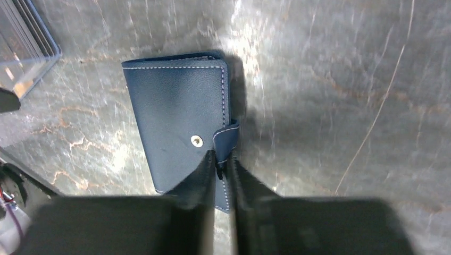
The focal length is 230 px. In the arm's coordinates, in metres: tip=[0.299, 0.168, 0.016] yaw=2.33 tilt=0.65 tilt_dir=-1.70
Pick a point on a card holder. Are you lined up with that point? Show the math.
Card holder: at (177, 84)
Spot straight below the gripper: (229, 147)
Error right in the picture: about -0.028 m
Error up in the picture: about 0.045 m
Picture right, in the arm's axes = (cos(yaw), sin(yaw)) = (cos(2.33), sin(2.33)) = (-0.688, 0.725)
Picture up, in the arm's axes = (-sin(yaw), cos(yaw)) = (-0.725, -0.688)
Move = error right * picture right + error up * picture up = -0.028 * (-0.688, 0.725) + 0.045 * (-0.725, -0.688) = (-0.013, -0.051) m
Target = tip + move = (0.299, 0.168) + (-0.013, -0.051) = (0.286, 0.117) m
Distance to move = sqrt((-0.013)^2 + (-0.051)^2) = 0.053 m
Lined up (within 0.02 m)? 0.053 >= 0.02, so no
